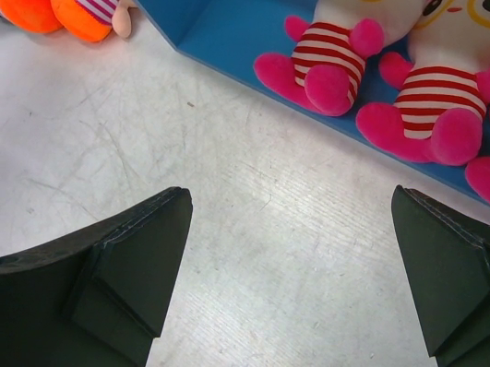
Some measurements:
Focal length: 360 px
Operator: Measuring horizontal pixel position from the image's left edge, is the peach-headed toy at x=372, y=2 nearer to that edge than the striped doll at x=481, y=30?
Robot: Yes
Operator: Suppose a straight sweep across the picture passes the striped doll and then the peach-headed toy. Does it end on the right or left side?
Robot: Left
